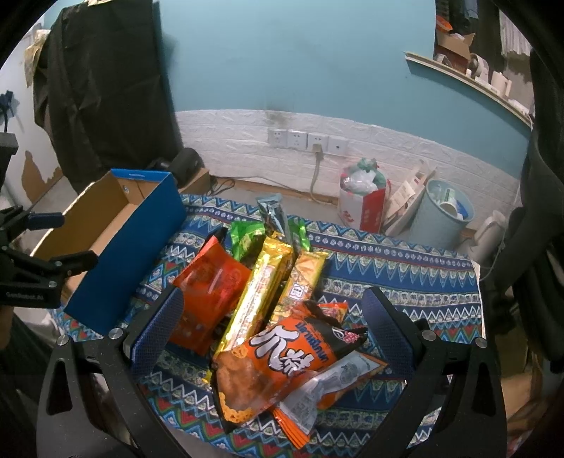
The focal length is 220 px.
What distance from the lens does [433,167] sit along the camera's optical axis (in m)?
0.703

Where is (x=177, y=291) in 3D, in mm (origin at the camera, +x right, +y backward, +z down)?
(-47, -97, 31)

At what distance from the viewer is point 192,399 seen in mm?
206

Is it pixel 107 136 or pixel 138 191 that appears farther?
pixel 107 136

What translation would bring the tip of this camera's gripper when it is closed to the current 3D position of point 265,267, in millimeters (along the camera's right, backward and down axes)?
(-11, -155, 15)

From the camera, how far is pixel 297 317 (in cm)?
20.2

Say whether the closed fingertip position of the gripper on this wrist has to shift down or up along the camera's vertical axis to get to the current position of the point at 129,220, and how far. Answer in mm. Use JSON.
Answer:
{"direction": "up", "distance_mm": 49}

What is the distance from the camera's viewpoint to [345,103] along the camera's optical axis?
0.689 metres

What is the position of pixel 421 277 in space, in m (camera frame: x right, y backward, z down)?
(0.273, -0.325, 0.091)

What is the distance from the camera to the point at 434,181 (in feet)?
2.248

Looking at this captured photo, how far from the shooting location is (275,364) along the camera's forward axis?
16.6cm

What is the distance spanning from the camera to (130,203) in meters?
0.497

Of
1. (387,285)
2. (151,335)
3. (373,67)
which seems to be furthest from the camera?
(373,67)

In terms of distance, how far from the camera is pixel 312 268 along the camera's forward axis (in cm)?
31.5

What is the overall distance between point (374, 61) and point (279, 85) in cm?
38.3

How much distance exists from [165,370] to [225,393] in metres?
0.133

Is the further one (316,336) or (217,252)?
(217,252)

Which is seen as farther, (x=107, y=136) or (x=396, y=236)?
(x=396, y=236)

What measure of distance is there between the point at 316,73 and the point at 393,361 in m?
0.855

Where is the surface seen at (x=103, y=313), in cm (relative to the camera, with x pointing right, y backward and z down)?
(-27.0, -24.8, 13.5)

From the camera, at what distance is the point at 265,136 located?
90.3cm

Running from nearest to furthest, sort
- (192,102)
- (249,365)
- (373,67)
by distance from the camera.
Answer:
1. (249,365)
2. (373,67)
3. (192,102)

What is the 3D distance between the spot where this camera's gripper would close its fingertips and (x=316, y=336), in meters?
0.090

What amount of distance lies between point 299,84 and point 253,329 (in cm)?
81.6

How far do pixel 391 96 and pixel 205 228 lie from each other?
0.763 m

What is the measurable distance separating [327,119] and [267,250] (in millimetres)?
683

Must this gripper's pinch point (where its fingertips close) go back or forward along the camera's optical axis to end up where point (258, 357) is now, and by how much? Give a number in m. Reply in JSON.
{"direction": "forward", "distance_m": 0.043}
